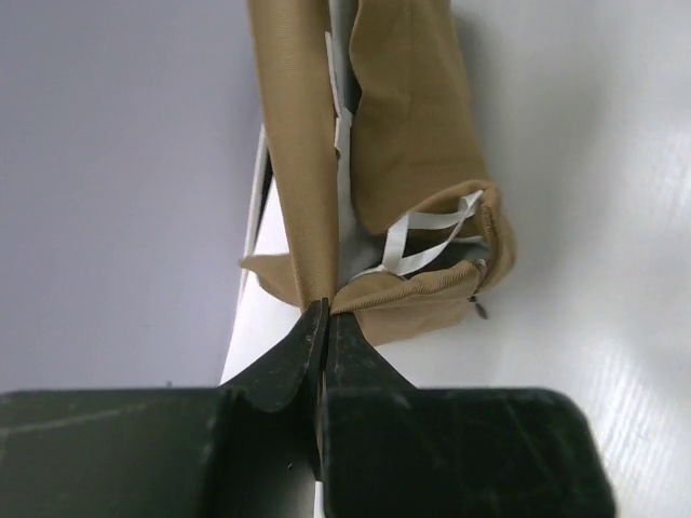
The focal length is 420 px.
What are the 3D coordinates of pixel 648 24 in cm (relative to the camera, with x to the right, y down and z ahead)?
(23.8, -19.1, 33.2)

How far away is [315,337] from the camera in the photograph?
0.352 ft

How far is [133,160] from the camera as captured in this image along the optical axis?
56.6 centimetres

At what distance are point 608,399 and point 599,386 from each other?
1.1 cm

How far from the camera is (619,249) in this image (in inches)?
12.81

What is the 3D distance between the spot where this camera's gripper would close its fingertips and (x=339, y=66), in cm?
11.9

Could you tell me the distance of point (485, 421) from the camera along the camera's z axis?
0.032m

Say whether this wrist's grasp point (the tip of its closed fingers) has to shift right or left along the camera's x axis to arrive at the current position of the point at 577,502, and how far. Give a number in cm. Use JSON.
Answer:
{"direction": "right", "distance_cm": 2.2}

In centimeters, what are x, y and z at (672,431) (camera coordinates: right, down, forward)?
(22.5, 11.5, 29.1)

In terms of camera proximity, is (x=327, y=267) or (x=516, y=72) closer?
(x=327, y=267)

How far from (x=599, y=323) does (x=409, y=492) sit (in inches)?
14.07

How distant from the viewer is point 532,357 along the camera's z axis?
0.360m

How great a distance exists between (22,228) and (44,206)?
35 mm

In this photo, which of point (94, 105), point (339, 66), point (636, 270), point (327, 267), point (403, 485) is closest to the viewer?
point (403, 485)

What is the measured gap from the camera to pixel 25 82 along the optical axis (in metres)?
0.473

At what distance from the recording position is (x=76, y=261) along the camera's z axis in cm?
54.2

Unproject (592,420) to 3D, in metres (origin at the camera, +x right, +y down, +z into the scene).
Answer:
(0.189, 0.120, 0.324)

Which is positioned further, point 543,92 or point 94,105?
point 94,105

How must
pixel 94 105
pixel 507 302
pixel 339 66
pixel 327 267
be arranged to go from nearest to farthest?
pixel 327 267 → pixel 339 66 → pixel 507 302 → pixel 94 105

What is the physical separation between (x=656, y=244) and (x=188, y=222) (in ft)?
1.879

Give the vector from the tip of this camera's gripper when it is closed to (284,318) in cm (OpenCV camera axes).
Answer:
(-8.6, 6.1, 45.8)

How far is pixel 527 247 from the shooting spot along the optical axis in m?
0.375

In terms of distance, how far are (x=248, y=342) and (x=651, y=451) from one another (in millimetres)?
522

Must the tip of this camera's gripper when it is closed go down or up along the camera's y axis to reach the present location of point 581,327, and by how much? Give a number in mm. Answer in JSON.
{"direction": "down", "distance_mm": 34}

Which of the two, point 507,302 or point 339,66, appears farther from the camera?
point 507,302

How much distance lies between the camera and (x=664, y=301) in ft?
0.992

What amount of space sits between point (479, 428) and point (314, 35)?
19.4 cm
